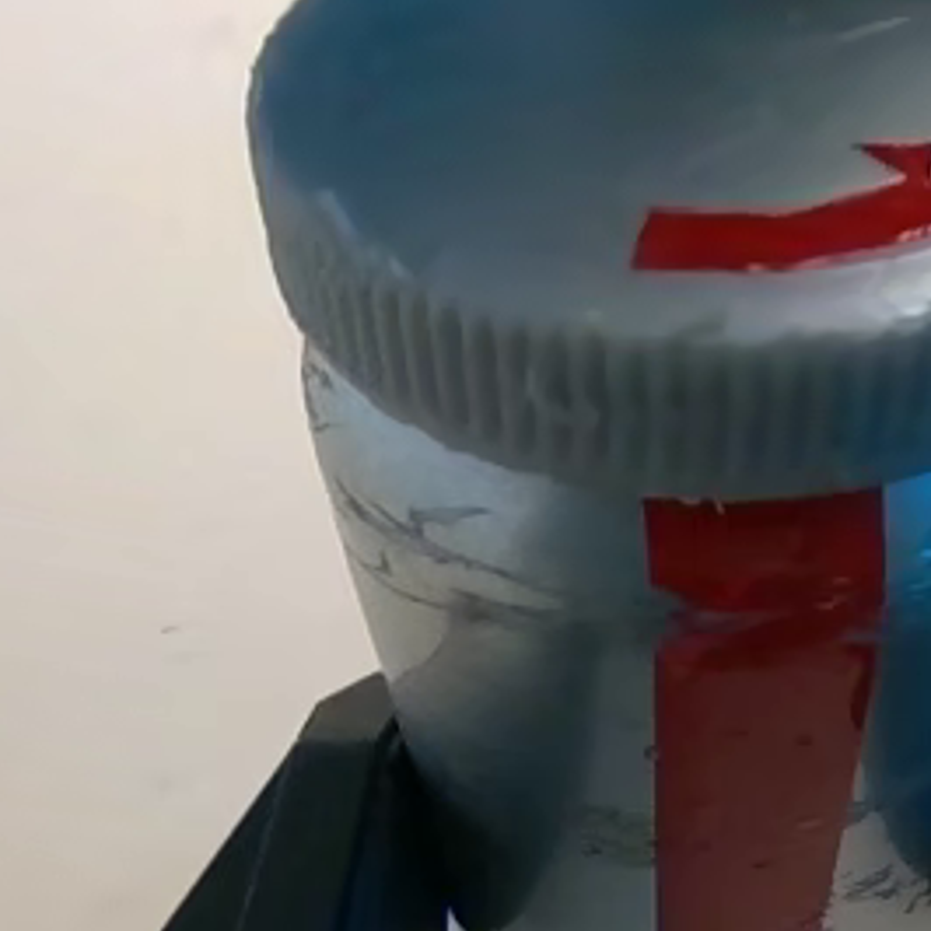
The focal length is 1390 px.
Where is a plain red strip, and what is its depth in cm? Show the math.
Location: (757, 848)
Opposite edges: (657, 847), (839, 844)
Size in pixels = sqrt((839 - 657)^2 + (847 - 844)^2) = 182 px
Physical size ≈ 1.2 cm
Distance from the camera = focal length * physical size / size in pixels = 1390 * 1.2 / 182 = 9.2 cm
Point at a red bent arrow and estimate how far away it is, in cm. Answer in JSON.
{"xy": [838, 215], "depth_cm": 6.4}
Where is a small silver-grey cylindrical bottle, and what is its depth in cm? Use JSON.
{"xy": [544, 883], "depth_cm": 9.7}
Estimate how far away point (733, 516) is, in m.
0.07
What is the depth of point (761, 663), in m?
0.08
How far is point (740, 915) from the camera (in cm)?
9.5
